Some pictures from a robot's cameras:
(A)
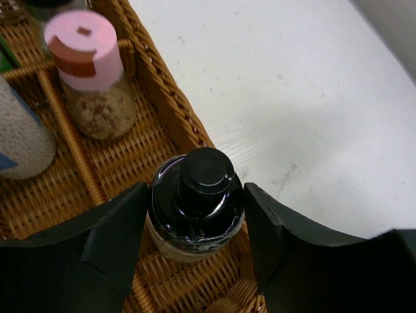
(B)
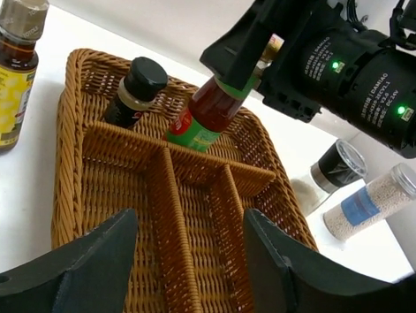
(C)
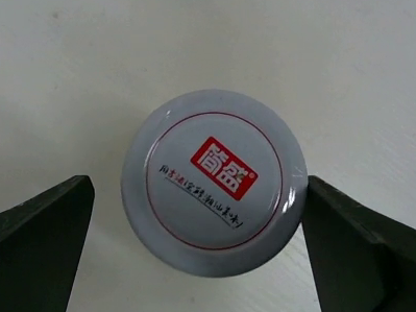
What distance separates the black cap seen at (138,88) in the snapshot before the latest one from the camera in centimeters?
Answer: about 33.9 centimeters
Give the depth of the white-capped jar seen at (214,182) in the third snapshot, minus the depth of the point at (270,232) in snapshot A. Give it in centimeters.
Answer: 4.9 centimeters
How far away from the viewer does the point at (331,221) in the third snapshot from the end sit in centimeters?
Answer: about 29.6 centimeters
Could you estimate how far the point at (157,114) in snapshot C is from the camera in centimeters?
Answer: about 13.5 centimeters
